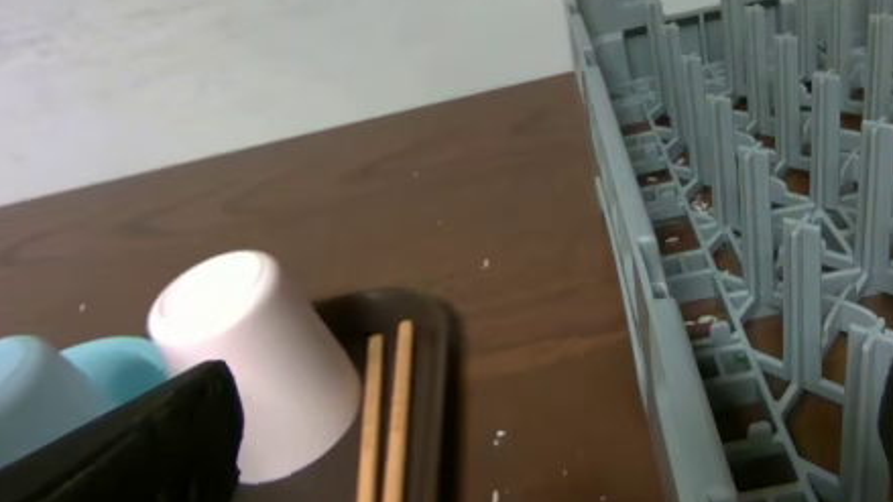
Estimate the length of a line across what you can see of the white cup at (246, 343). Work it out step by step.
Actual span ≈ 10.1 cm
Edge pixels: (197, 267), (319, 456)
Apparent span = √((319 - 197)² + (456 - 267)²) = 225 px
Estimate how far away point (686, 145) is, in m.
0.431
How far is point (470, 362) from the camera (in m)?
0.332
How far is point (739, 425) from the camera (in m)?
0.260
